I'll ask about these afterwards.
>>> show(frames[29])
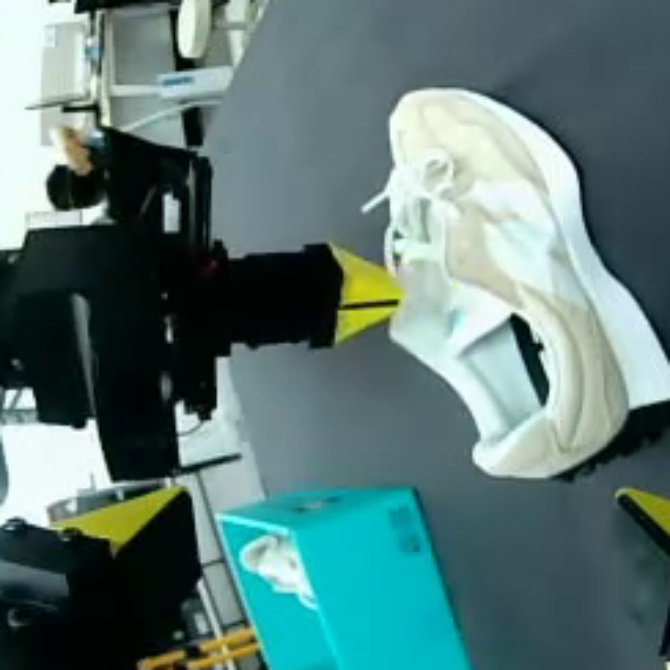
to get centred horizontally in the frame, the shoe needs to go left.
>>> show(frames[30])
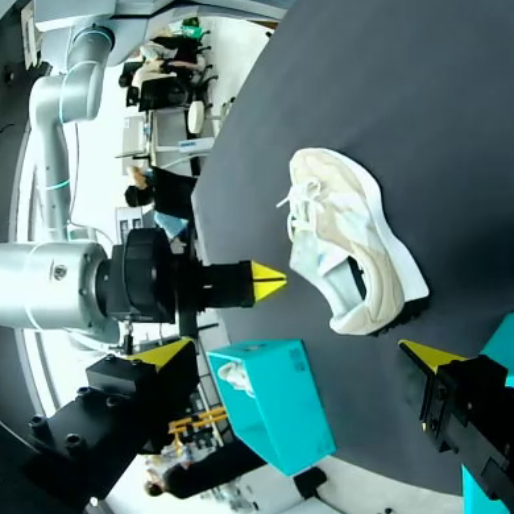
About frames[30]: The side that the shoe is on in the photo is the right.
